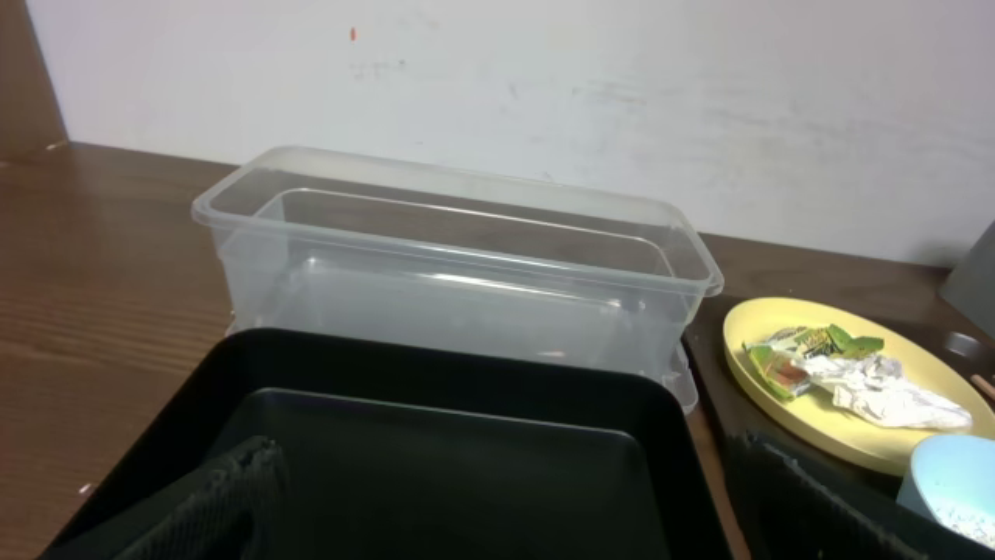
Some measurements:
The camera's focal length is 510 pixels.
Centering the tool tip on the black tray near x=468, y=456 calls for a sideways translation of 1.9 centimeters to the left.
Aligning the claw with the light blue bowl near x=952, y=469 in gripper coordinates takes 26.0 centimeters to the right and 15.1 centimeters down.
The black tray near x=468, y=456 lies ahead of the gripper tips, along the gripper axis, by 14.8 centimeters.
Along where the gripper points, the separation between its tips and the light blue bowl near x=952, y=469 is 14.1 centimeters.
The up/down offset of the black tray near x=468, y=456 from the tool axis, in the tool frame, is 14.8 centimeters down.
